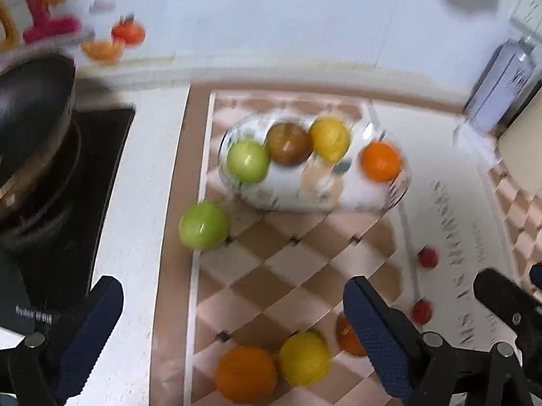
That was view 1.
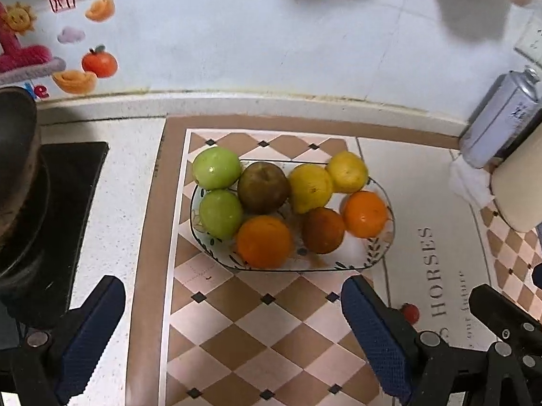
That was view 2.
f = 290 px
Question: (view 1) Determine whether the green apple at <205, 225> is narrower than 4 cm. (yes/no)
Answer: No

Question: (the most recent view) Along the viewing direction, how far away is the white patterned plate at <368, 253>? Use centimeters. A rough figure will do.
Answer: Around 35 cm.

